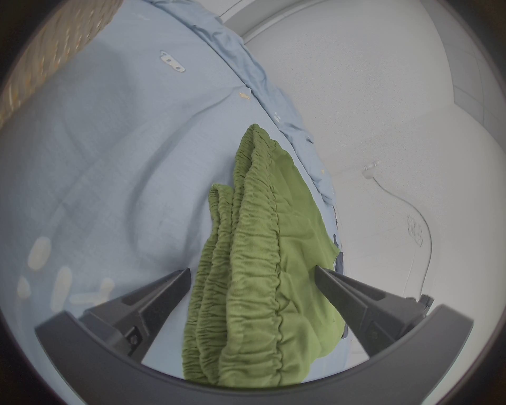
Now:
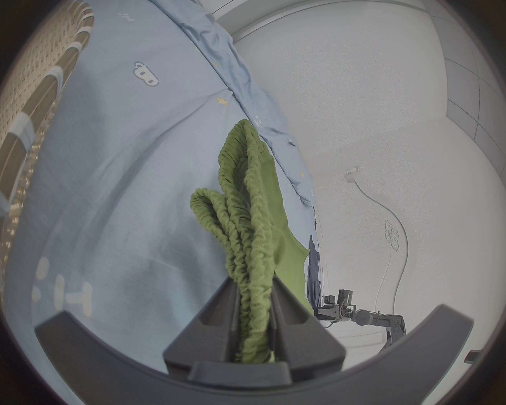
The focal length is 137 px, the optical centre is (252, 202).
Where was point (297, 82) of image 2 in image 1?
[306, 82]
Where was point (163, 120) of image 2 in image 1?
[196, 102]
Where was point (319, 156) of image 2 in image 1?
[334, 154]
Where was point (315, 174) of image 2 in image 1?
[331, 173]
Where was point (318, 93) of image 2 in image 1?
[328, 91]
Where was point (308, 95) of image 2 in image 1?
[318, 94]
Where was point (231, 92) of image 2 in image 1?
[249, 89]
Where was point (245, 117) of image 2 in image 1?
[265, 113]
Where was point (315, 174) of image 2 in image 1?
[331, 172]
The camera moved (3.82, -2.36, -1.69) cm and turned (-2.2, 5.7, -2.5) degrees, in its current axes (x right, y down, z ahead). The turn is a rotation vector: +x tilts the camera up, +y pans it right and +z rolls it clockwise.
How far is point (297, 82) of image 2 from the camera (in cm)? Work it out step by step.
In image 1: (306, 82)
Lens distortion: too large to triangulate
Depth by eye ≈ 100.6 cm
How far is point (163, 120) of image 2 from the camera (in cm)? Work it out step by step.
In image 1: (196, 102)
Lens distortion: too large to triangulate
Depth by eye ≈ 13.6 cm
